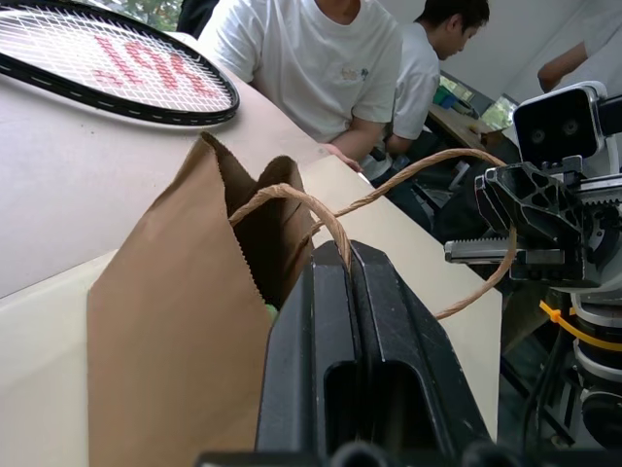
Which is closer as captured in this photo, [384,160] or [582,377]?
[582,377]

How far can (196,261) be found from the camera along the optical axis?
0.164 meters

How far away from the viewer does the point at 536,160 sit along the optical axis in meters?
0.230

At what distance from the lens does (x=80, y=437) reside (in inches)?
8.00

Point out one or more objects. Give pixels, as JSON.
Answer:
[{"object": "light-green plush toy", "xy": [270, 311]}]

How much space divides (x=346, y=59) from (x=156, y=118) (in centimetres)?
58.2

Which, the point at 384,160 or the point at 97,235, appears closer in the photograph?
the point at 97,235

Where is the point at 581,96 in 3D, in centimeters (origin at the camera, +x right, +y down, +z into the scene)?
(14.7, -7.6, 20.8)

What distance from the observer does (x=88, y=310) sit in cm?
24.8

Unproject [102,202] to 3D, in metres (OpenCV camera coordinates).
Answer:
(-0.177, -0.028, 0.324)

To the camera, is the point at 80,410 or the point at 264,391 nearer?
the point at 264,391

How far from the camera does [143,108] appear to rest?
42.8 centimetres

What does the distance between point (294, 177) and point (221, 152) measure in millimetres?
39

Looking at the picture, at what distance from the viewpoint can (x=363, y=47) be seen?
2.906 ft

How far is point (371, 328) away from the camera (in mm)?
65

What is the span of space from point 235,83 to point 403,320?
2.453 feet

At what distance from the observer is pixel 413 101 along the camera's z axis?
1131mm

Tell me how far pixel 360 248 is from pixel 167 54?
63.7 centimetres
